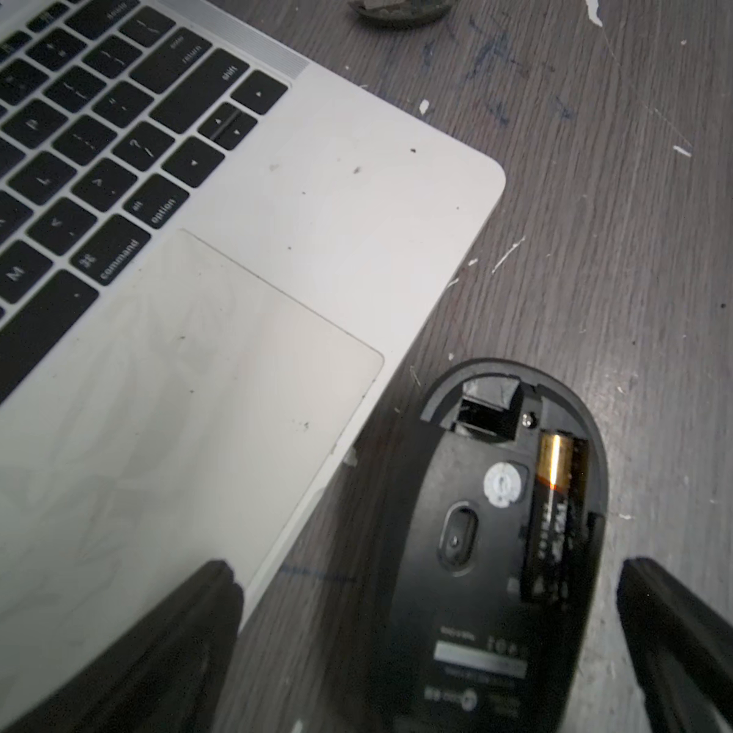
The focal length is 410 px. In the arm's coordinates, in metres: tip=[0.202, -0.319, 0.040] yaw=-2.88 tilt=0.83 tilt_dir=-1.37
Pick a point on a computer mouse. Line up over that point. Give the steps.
Computer mouse: at (491, 539)
Spot straight below the gripper: (421, 584)
Error right in the image: about 0.017 m
Error up in the image: about 0.009 m
Image right, in the arm's axes = (cos(yaw), sin(yaw)) = (cos(-2.88), sin(-2.88)) = (-0.966, -0.259)
Image up, in the arm's axes = (-sin(yaw), cos(yaw)) = (0.259, -0.966)
Move = error right * image right + error up * image up = 0.017 * (-0.966, -0.259) + 0.009 * (0.259, -0.966) = (-0.014, -0.013) m
Target = tip + move = (0.202, -0.319) + (-0.014, -0.013) = (0.188, -0.332) m
Length of the move = sqrt((-0.014)^2 + (-0.013)^2) = 0.019 m
Lined up already (within 0.02 m)? 0.019 < 0.02, so yes
